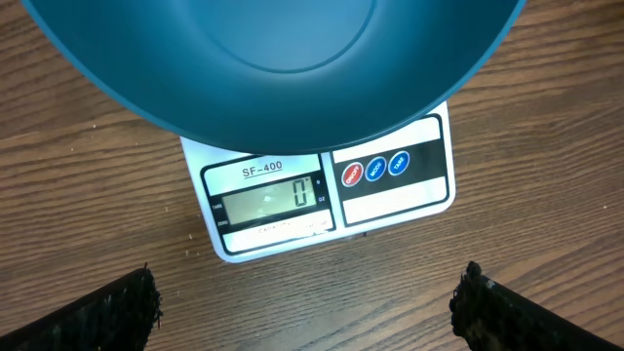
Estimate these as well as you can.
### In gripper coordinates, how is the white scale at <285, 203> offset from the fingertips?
Move 16mm left, 24mm down and 90mm forward.

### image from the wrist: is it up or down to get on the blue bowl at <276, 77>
That's a move up.

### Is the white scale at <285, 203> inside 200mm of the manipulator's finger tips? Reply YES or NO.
YES.

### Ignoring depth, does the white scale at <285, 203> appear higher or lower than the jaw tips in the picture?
In the picture, the white scale at <285, 203> appears higher than the jaw tips.

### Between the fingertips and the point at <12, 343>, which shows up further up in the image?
In the image, the fingertips appear further up.

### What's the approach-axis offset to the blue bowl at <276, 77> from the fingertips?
About 107mm.

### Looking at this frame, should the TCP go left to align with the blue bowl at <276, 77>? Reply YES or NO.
YES.

